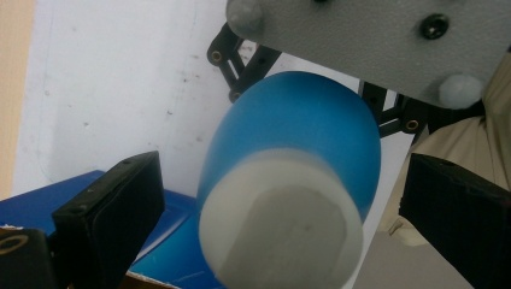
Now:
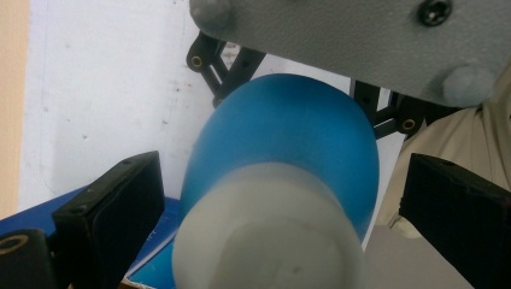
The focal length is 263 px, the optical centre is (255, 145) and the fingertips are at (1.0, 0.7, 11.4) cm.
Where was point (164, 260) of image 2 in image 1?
[165, 250]
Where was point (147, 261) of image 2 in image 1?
[148, 252]
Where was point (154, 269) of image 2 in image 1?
[155, 260]
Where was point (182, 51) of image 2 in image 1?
[192, 41]
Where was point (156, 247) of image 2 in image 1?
[158, 238]
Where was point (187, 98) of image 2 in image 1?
[194, 89]
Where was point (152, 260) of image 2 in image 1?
[153, 251]
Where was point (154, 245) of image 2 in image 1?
[157, 235]
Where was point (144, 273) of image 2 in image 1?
[144, 265]
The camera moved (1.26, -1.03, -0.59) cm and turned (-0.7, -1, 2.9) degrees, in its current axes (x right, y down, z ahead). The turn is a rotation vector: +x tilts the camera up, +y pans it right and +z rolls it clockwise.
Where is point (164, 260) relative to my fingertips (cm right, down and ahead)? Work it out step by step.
Same point in image 1: (165, 250)
Lens distortion: small
Corrected for the turn = (165, 250) rotated by (0.7, 1, -2.9) degrees = (176, 250)
Shift in x = 176 − 164 = 12 px
Pixels from centre = 176 − 255 = -79 px
Depth = (focal length × move right − pixels from centre × move ahead) / shift = (263 × 1.26 − (-79) × (-0.59)) / 12 = (331.38 − 46.61) / 12 = 284.77 / 12 = 23.7 cm
Right of the camera ≈ -8.3 cm
Down from the camera ≈ 10.5 cm
From the fingertips = (right, down, depth) − fingertips = (-8.3, 10.5, 23.7) − (1.0, 0.7, 11.4) = (-9.3, 9.8, 12.3) cm
Would closing now pinch that exact spot? no
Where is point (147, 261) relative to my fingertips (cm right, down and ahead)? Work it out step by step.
Same point in image 1: (148, 252)
Lens distortion: small
Corrected for the turn = (148, 252) rotated by (0.7, 1, -2.9) degrees = (159, 253)
Shift in x = 159 − 147 = 12 px
Pixels from centre = 159 − 255 = -96 px
Depth = (focal length × move right − pixels from centre × move ahead) / shift = (263 × 1.26 − (-96) × (-0.59)) / 12 = (331.38 − 56.64) / 12 = 274.74 / 12 = 22.9 cm
Right of the camera ≈ -9.5 cm
Down from the camera ≈ 10.3 cm
From the fingertips = (right, down, depth) − fingertips = (-9.5, 10.3, 22.9) − (1.0, 0.7, 11.4) = (-10.5, 9.6, 11.5) cm
Would closing now pinch that exact spot? no
